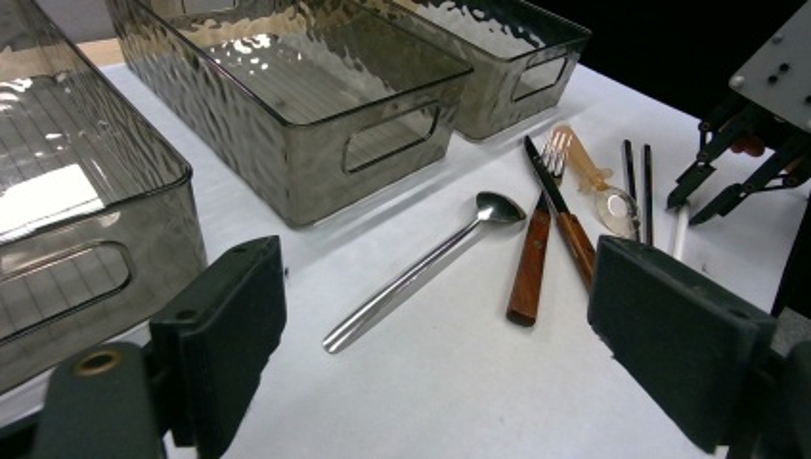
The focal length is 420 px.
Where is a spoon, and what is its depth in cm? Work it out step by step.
Pixel: (618, 207)
Opposite edges: (569, 150), (635, 231)
Apparent size = sqrt((635 - 569)**2 + (231 - 150)**2) = 104 px
Real size ~ 8.7 cm
Depth = focal length * real size / apparent size = 420 * 8.7 / 104 = 35.1 cm
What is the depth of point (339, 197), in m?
0.267
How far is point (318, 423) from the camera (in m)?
0.183
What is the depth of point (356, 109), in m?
0.227
